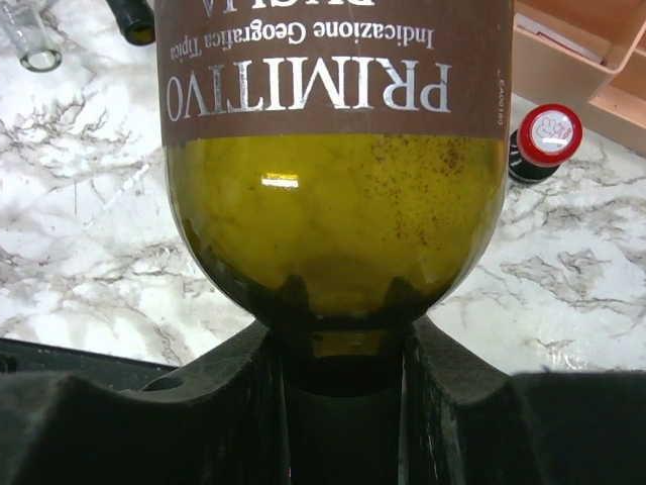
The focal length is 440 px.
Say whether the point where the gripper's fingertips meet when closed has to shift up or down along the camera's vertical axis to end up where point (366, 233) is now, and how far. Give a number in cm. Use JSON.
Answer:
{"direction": "up", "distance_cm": 2.2}

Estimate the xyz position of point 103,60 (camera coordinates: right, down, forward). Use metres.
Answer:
(-0.195, -0.163, 0.411)

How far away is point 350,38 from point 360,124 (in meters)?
0.01

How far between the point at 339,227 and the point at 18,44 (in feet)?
1.59

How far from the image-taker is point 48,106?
427 mm

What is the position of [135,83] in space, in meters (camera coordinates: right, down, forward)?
(-0.163, -0.140, 0.402)

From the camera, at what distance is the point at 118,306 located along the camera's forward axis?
0.41 meters

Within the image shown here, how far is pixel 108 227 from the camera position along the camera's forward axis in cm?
40.9

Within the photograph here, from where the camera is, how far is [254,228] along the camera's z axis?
0.09 m

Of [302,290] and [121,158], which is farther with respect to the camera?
[121,158]

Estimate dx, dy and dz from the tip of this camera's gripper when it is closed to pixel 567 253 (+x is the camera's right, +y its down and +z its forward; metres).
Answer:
(0.169, -0.012, 0.154)

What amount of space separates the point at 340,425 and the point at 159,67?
9.3 centimetres

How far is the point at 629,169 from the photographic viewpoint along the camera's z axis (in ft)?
0.95

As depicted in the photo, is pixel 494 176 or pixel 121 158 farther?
pixel 121 158

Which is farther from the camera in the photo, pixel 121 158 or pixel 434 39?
pixel 121 158

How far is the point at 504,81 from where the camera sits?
0.09m

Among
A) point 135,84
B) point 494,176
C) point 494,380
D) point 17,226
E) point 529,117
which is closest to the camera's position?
point 494,380

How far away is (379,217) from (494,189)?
3.1 cm

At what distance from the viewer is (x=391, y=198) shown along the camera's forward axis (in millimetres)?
82

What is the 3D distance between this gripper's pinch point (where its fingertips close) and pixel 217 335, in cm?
25.8

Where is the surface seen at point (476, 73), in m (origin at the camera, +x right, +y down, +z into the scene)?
(0.031, -0.034, 0.085)

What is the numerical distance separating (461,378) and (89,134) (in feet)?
1.41

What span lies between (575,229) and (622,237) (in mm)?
32

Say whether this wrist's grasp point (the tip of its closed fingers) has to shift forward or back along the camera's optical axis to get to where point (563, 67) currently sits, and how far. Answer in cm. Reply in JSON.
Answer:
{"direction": "forward", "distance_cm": 8.9}

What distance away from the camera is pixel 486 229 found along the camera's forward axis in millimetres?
98

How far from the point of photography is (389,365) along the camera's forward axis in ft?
0.35

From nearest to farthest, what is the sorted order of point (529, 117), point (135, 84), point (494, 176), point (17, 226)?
point (494, 176) → point (529, 117) → point (135, 84) → point (17, 226)
